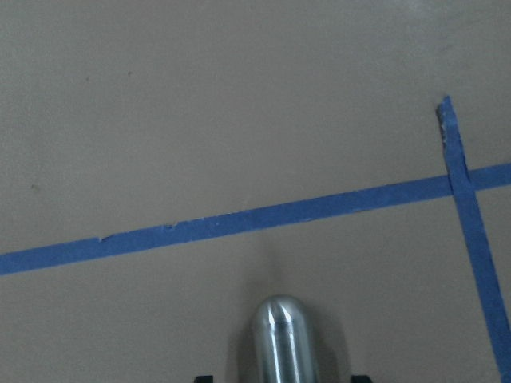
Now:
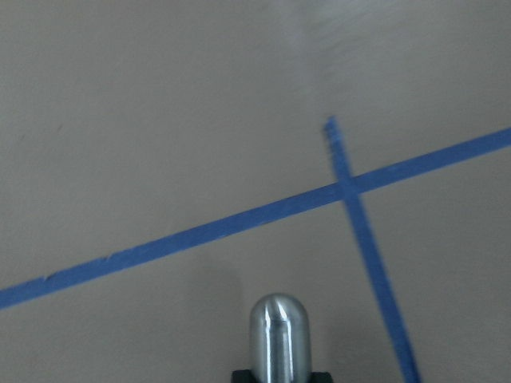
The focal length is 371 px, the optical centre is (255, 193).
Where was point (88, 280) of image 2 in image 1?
[148, 248]
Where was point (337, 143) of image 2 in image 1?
[452, 128]
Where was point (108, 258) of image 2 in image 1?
[174, 226]
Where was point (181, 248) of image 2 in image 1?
[258, 226]
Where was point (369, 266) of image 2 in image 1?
[478, 277]
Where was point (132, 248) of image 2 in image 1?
[202, 219]
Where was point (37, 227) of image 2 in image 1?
[98, 180]
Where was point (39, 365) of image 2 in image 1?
[81, 337]
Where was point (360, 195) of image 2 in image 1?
[475, 192]
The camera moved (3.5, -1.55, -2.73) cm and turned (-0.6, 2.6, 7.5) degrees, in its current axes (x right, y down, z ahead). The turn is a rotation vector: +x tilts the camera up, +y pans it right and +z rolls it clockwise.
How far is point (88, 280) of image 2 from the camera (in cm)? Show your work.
Match in image 1: (148, 248)
Lens distortion: small
Without the rotation = (148, 248) rotated by (0.6, -2.6, -7.5) degrees = (138, 260)
Disparity in x = 138 - 88 = 50 px
Pixels from centre = 138 - 255 = -117 px
Depth = (focal length × move right - pixels from centre × move ahead) / disparity = (371 × 3.5 - (-117) × (-2.73)) / 50 = (1298.5 - 319.41) / 50 = 979.09 / 50 = 19.6 cm
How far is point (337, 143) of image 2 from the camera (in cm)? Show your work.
Match in image 1: (452, 128)
Lens distortion: small
Without the rotation = (452, 128) rotated by (0.6, -2.6, -7.5) degrees = (421, 102)
Disparity in x = 421 - 337 = 84 px
Pixels from centre = 421 - 255 = 166 px
Depth = (focal length × move right - pixels from centre × move ahead) / disparity = (371 × 3.5 - 166 × (-2.73)) / 84 = (1298.5 - (-453.18)) / 84 = 1751.68 / 84 = 20.9 cm
